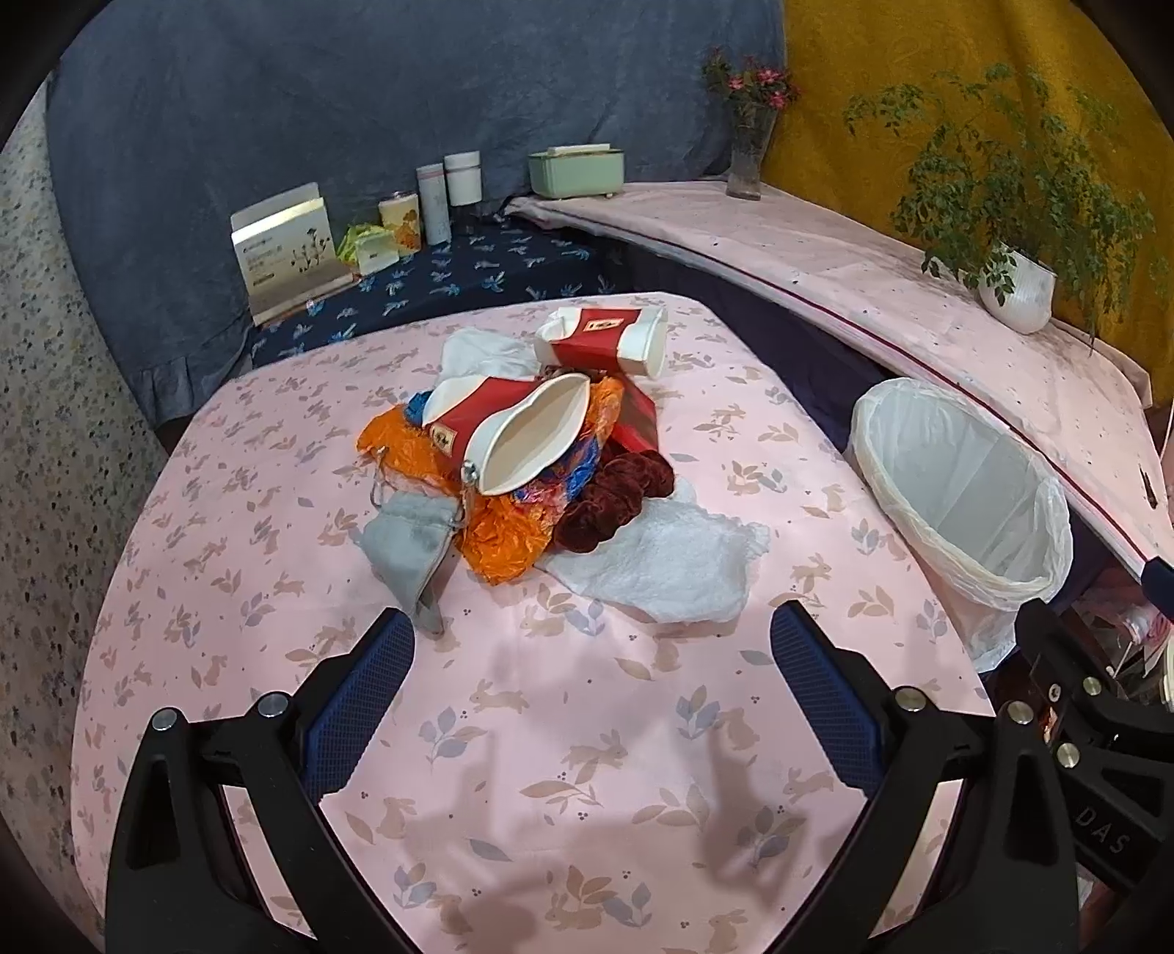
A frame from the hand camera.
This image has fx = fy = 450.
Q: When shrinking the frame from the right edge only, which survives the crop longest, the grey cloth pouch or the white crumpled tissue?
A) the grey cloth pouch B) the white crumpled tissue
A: A)
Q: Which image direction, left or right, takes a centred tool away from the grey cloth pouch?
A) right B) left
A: A)
